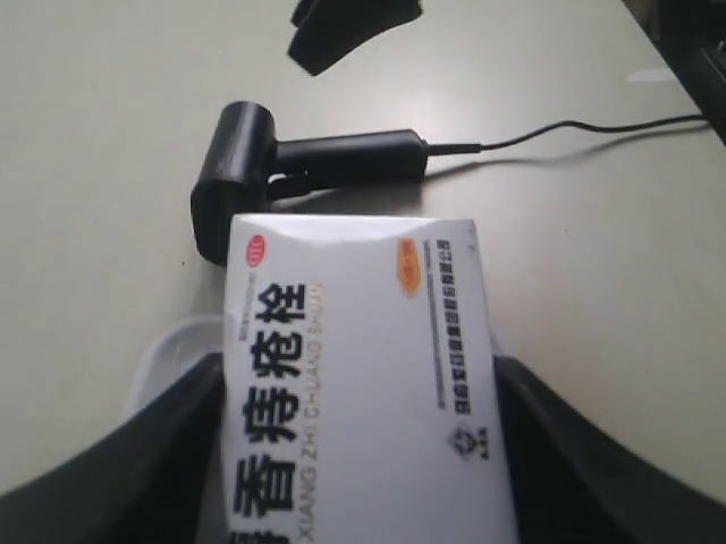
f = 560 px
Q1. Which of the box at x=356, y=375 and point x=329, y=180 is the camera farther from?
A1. point x=329, y=180

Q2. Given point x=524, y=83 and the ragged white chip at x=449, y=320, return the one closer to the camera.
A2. not found

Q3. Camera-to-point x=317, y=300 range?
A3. 107 mm

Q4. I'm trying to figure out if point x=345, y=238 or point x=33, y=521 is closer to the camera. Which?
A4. point x=33, y=521

